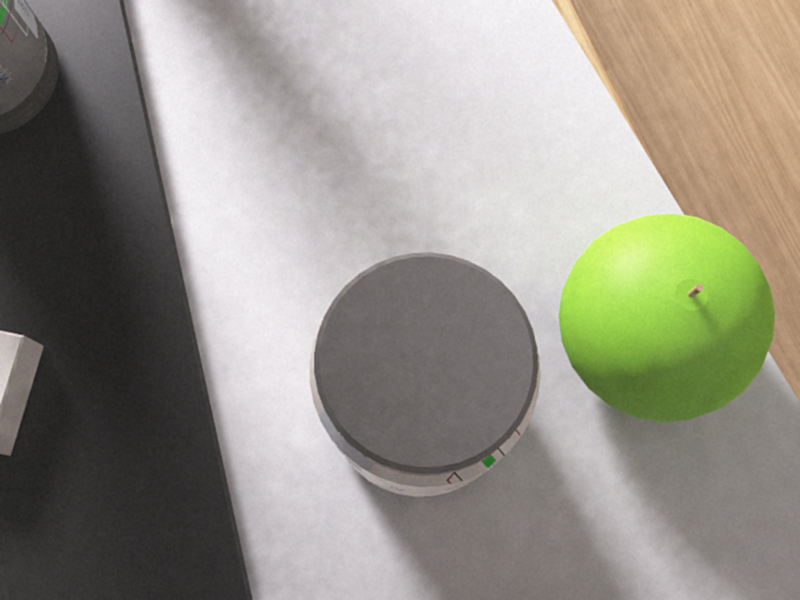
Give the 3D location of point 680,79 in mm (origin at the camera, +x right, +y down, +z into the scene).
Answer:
(351, -276, 1211)

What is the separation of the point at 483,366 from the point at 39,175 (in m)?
0.23

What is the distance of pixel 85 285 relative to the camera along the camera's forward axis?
414mm

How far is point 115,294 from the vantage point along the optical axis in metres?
0.41

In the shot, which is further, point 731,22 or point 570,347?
point 731,22

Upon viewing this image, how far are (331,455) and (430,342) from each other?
11.7cm

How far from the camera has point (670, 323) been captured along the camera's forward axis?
1.136 feet

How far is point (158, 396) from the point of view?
1.322 ft

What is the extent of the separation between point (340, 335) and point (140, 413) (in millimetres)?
130

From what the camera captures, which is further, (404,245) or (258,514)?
(404,245)

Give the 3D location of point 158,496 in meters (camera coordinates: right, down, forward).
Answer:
(-0.098, 0.080, 0.393)

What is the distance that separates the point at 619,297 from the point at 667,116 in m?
0.91

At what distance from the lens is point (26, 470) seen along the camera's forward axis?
1.299 ft

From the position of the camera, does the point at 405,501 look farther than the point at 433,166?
No

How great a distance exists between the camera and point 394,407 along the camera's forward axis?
0.31 m

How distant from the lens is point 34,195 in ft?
1.39

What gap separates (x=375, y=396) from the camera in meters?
0.31
